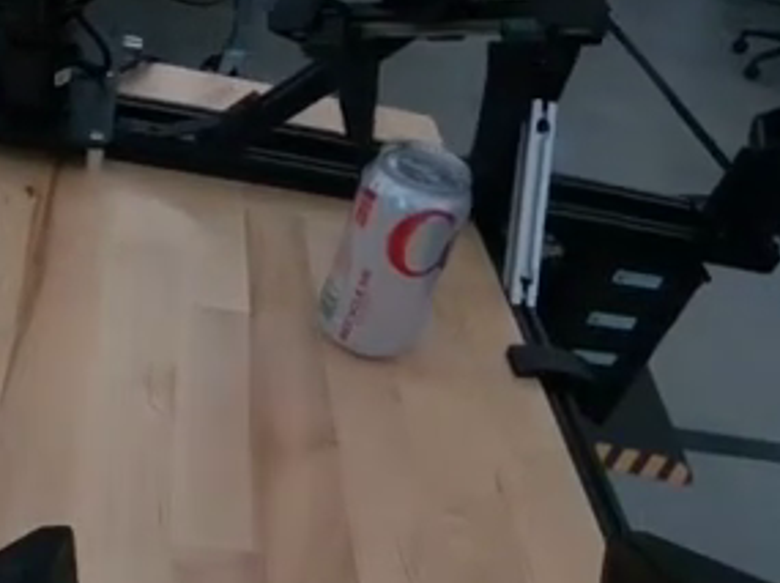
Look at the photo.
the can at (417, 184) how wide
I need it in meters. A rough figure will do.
about 0.06 m
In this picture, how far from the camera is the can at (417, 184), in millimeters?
about 491 mm
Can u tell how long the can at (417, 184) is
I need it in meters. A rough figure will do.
about 0.13 m
